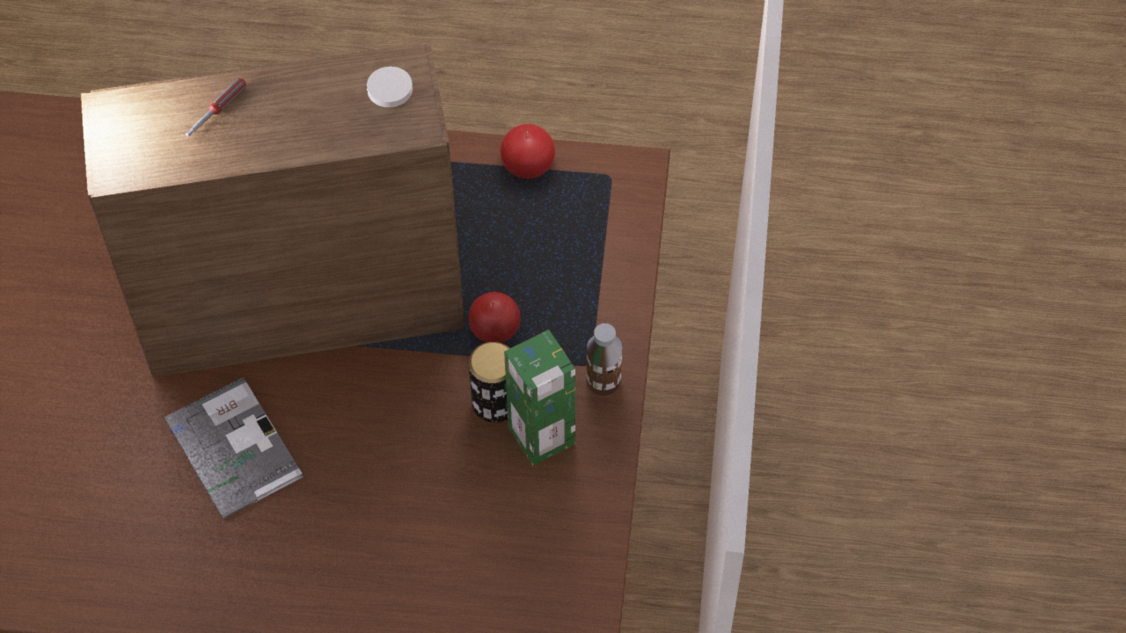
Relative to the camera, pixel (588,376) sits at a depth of 288cm.
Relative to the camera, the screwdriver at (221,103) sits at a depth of 260cm.
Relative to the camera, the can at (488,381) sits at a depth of 278cm.
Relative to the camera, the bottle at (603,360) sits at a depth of 282cm.
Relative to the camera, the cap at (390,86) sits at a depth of 261cm.
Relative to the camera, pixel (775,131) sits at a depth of 394cm.
